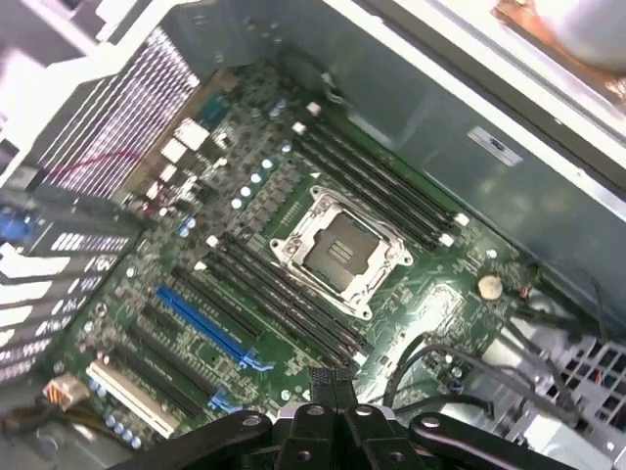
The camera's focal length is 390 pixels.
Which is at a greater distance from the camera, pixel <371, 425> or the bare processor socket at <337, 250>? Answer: the bare processor socket at <337, 250>
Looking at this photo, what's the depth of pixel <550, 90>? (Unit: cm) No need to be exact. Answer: approximately 35 centimetres
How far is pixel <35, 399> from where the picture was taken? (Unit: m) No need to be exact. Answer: approximately 0.30 metres
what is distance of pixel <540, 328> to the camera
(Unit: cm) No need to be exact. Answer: approximately 33 centimetres
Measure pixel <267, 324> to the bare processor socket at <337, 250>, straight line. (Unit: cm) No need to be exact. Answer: approximately 8 centimetres
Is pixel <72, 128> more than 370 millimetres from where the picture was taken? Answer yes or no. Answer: no
